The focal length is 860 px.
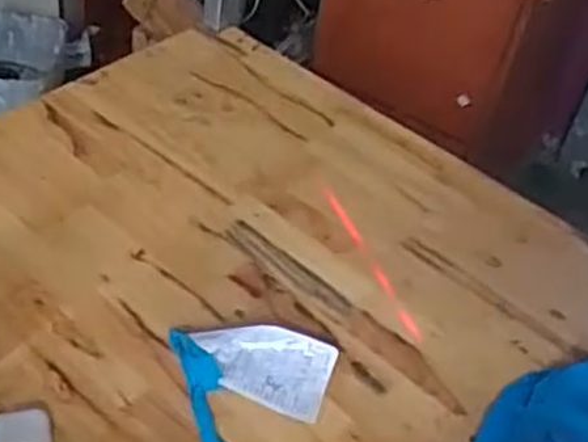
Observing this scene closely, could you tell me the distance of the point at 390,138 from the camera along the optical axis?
1.096 meters

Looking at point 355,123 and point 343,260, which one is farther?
point 355,123

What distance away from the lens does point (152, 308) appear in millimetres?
843

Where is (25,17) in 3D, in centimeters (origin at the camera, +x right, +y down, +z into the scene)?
(-77.1, -58.4, 243.0)

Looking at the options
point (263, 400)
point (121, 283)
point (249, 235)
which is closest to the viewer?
point (263, 400)

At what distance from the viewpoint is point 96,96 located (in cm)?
112.0

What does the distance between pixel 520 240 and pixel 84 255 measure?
47.6 centimetres

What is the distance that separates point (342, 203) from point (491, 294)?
191 mm

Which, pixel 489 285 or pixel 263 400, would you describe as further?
pixel 489 285

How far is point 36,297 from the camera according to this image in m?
0.828

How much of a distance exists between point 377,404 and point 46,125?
1.702ft

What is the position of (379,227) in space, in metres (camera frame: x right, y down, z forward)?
(0.093, 0.008, 0.973)

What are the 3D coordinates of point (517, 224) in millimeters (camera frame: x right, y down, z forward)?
(247, 5, 998)

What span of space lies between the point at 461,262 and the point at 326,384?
25.1 centimetres

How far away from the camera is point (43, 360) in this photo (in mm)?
778

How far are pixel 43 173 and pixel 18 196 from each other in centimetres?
4.2

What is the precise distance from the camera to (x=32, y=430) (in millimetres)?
705

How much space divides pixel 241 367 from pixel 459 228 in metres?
0.332

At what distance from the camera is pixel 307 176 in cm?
102.4

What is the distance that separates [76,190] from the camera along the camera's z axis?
3.097 ft

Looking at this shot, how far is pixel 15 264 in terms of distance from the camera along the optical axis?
85.4 cm

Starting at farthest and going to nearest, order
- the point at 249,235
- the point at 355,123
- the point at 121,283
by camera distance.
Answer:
the point at 355,123
the point at 249,235
the point at 121,283
